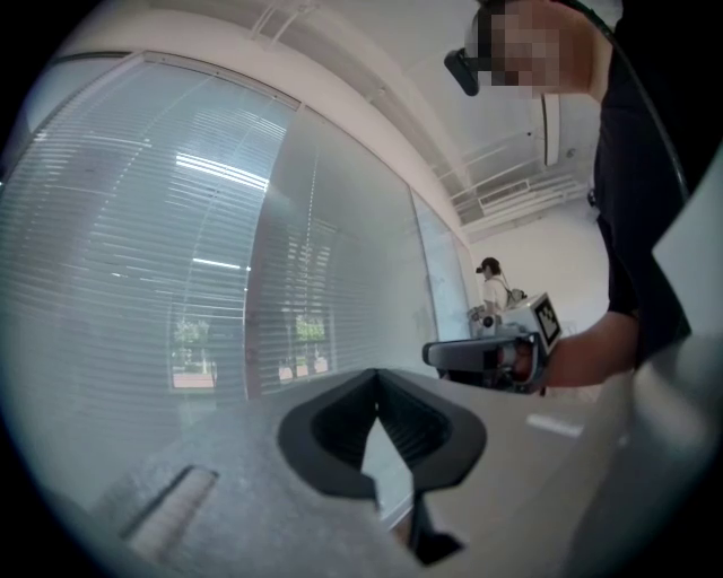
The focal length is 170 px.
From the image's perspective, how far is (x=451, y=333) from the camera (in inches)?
45.87

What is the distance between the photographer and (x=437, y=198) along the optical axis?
200.6 cm

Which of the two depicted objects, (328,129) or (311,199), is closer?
(311,199)

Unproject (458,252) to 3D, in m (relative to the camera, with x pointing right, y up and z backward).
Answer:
(1.153, 0.403, -1.927)

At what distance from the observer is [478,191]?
8.157 feet

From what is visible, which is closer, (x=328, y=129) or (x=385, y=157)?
(x=328, y=129)

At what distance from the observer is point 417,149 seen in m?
1.866

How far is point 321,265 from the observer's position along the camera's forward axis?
0.567 meters

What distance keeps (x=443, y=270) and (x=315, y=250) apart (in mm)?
1171

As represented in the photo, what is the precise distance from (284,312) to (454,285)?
152.6 cm

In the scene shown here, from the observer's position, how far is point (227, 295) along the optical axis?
0.358 m

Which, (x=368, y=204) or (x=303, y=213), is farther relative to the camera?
(x=368, y=204)

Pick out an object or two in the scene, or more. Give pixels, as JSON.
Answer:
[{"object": "blinds", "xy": [147, 260]}]

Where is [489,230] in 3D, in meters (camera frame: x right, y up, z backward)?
(2.243, 0.971, -2.579)

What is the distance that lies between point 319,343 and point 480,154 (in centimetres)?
311.1

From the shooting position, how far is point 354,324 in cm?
59.1

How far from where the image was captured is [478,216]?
8.534 ft

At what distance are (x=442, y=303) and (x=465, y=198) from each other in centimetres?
258.7
